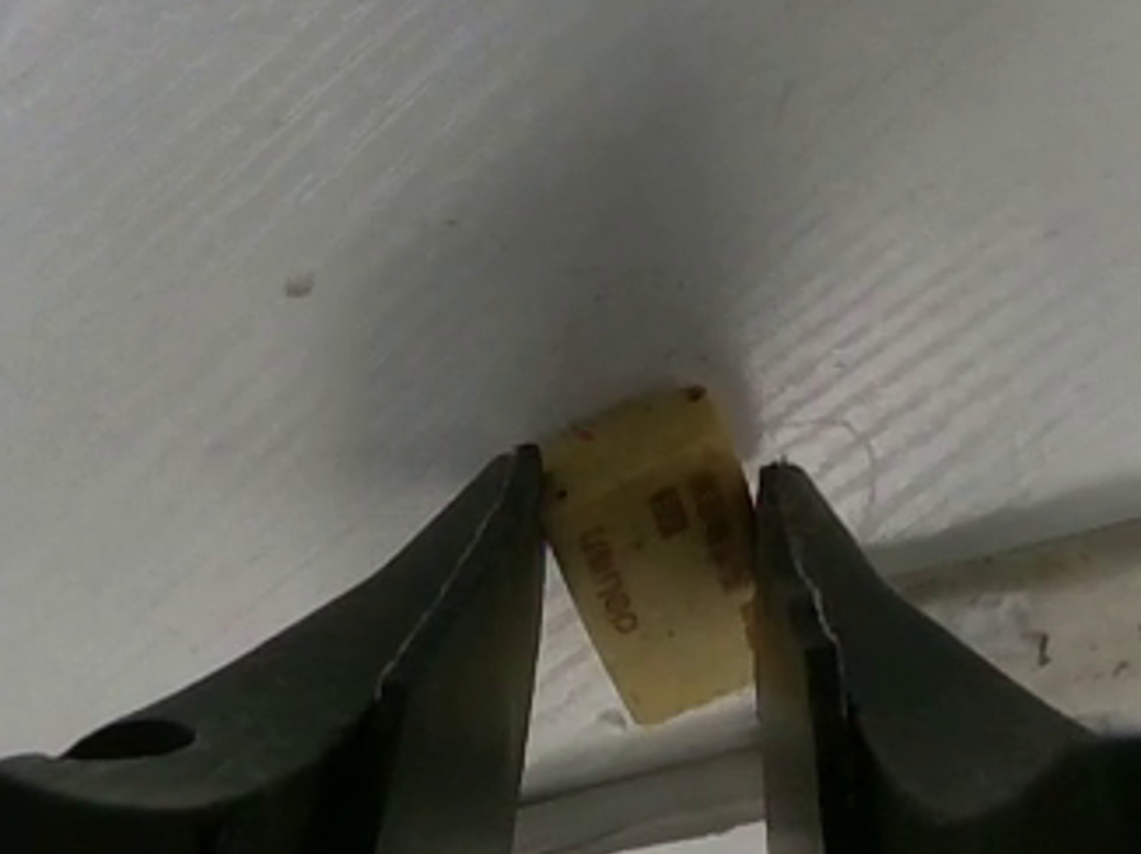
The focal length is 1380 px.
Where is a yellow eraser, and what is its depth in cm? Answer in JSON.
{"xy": [649, 509], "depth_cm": 13.9}
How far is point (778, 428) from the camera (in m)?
0.157
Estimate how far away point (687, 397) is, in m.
0.147
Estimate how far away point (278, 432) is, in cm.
14.8
